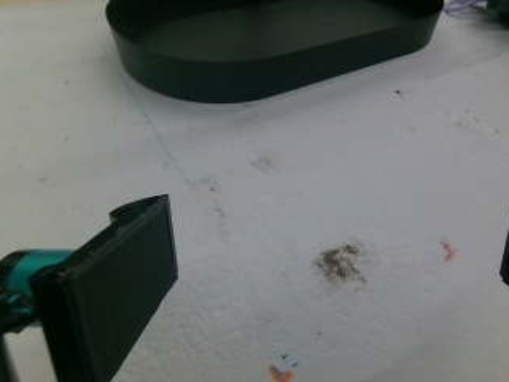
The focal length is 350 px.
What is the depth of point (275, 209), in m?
0.17
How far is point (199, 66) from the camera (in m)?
0.20
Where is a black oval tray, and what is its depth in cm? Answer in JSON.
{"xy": [269, 72], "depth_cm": 22.2}
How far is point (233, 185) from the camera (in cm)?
18.0
